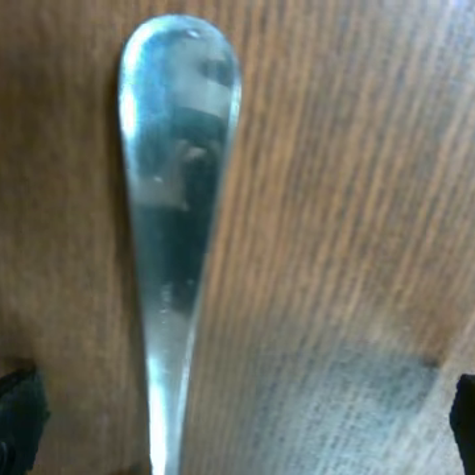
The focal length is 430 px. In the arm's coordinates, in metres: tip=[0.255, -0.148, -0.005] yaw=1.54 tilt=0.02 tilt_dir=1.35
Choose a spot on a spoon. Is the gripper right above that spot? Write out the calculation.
Spoon: at (180, 74)
Spot straight below the gripper: (244, 373)
Gap right in the picture ≈ -0.011 m
Gap up in the picture ≈ 0.066 m
Picture right, in the arm's axes = (cos(yaw), sin(yaw)) = (cos(1.54), sin(1.54)) = (0.031, 1.000)
Picture up, in the arm's axes = (-sin(yaw), cos(yaw)) = (-1.000, 0.031)
Move = gap right * picture right + gap up * picture up = -0.011 * (0.031, 1.000) + 0.066 * (-1.000, 0.031) = (-0.066, -0.009) m
Goal = tip + move = (0.255, -0.148) + (-0.066, -0.009) = (0.189, -0.157) m
Distance to move = sqrt((-0.066)^2 + (-0.009)^2) = 0.067 m
Lined up (within 0.02 m)? 0.067 >= 0.02, so no
